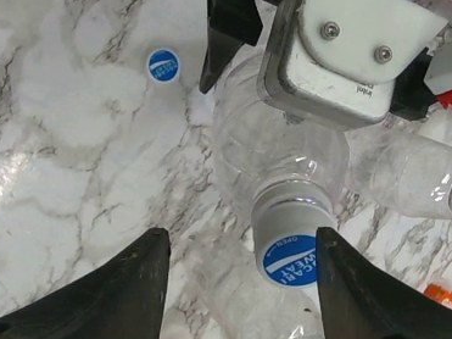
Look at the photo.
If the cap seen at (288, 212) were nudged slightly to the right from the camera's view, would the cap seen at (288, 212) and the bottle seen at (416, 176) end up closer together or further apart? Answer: closer together
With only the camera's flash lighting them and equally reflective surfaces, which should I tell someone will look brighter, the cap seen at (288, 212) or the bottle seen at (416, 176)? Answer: the cap
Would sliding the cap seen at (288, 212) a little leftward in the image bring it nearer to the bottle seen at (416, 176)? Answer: no
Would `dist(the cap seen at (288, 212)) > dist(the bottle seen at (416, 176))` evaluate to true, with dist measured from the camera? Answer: no
